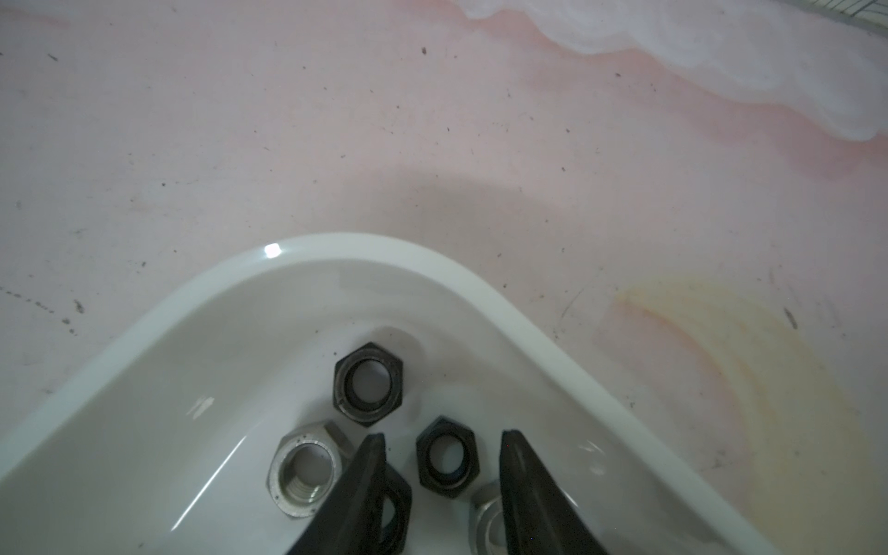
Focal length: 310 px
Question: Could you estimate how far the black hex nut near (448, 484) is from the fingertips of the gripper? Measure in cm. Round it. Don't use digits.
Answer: two centimetres

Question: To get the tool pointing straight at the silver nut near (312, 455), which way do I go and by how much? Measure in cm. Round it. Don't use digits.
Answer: four centimetres left, then one centimetre down

